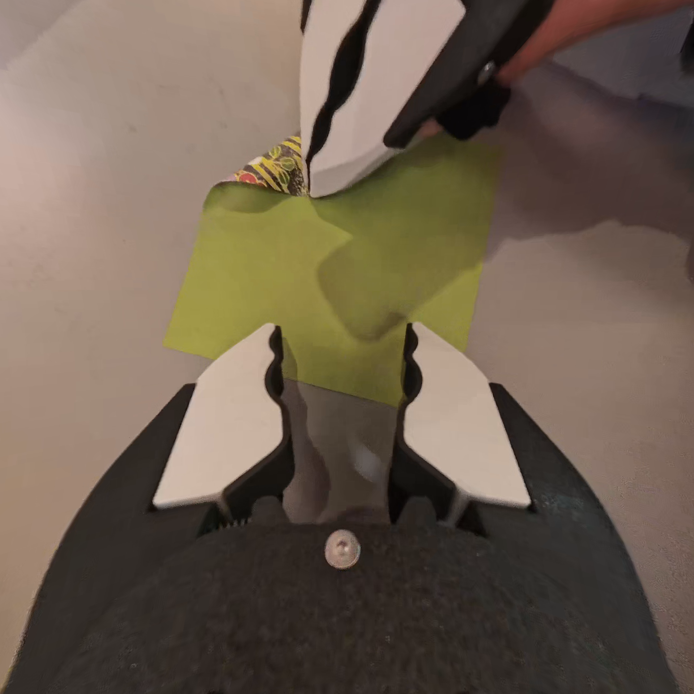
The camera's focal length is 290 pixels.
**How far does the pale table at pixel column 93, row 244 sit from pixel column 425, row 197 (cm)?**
18.6 centimeters

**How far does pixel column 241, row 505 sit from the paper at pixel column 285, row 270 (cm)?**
12.0 centimeters

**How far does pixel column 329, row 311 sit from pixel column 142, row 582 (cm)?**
12.4 centimeters

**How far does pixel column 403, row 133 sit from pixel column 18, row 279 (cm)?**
21.2 centimeters

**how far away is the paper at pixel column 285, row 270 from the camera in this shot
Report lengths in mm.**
157 millimeters

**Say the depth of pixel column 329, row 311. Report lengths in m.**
0.154 meters

